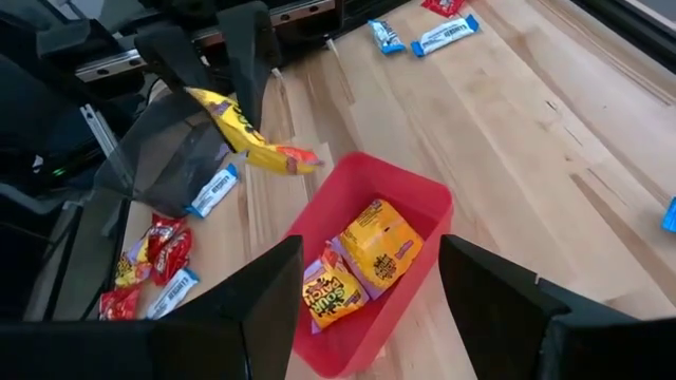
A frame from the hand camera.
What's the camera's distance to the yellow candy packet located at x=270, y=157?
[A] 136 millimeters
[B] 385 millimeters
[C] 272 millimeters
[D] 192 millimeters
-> D
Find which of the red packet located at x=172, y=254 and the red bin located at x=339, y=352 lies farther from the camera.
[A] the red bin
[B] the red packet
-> B
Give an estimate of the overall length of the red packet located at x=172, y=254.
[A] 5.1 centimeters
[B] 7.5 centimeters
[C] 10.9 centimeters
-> B
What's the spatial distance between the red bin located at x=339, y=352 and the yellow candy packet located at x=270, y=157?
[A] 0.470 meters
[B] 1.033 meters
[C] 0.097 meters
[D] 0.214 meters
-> D
